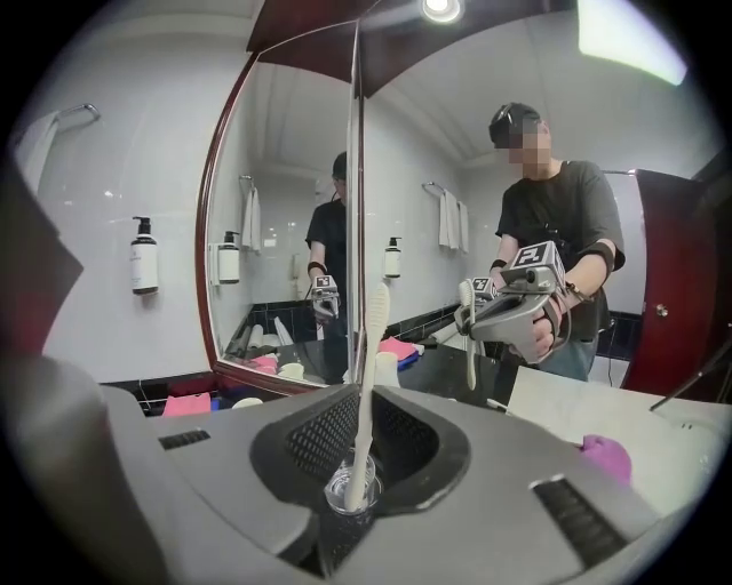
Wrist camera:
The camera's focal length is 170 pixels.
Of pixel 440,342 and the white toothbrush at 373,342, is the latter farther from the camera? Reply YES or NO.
NO
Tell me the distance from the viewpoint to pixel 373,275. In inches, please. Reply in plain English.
27.0 in from the camera.
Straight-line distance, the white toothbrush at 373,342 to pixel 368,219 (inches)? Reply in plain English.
I get 24.6 in.
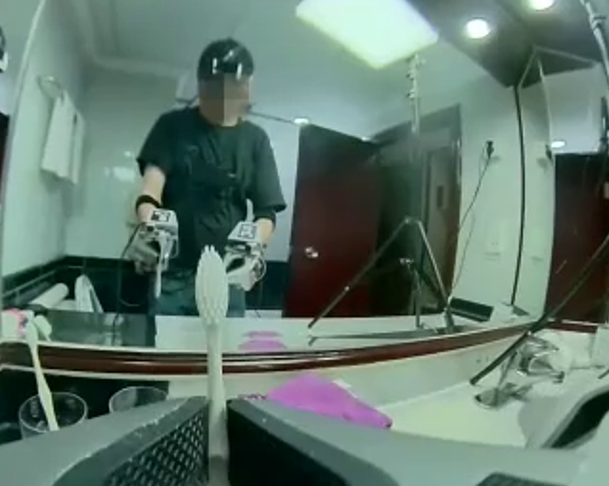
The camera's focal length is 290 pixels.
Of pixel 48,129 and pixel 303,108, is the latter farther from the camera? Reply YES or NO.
YES
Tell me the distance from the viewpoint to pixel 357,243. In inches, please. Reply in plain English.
86.4 in from the camera.
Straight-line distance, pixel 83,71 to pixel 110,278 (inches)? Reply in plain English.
I get 50.3 in.
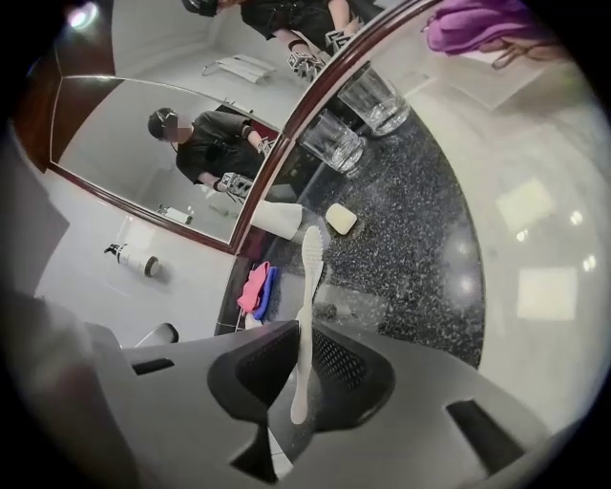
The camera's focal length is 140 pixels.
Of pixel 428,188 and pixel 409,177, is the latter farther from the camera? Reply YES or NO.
YES
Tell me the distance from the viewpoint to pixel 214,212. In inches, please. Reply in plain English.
54.4 in from the camera.
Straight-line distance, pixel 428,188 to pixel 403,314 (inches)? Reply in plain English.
I get 4.6 in.
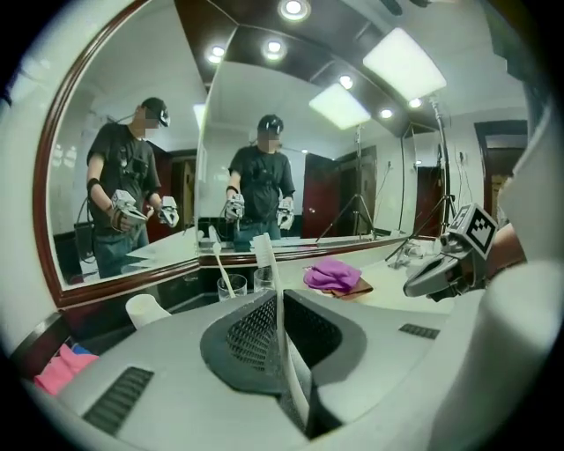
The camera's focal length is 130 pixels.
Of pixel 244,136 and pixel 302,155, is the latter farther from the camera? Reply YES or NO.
YES
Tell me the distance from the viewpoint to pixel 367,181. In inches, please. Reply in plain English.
61.7 in from the camera.
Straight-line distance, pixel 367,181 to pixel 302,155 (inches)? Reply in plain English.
I get 40.5 in.
